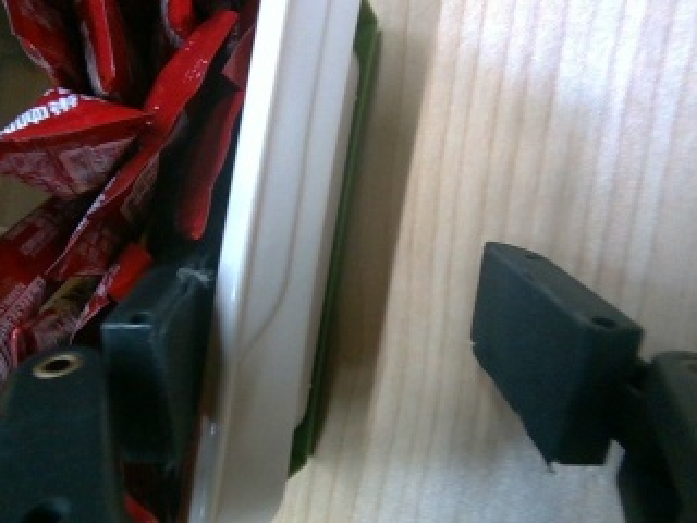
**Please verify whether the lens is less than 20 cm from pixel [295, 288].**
yes

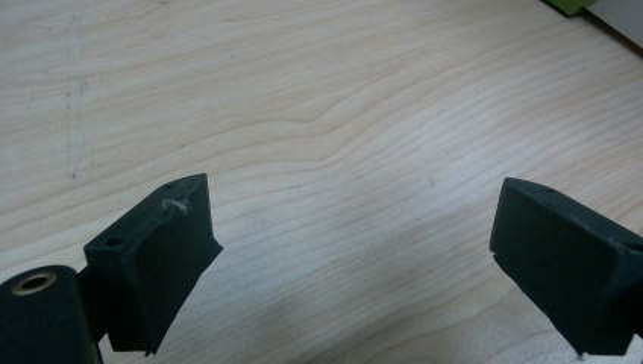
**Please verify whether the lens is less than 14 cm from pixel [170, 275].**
yes

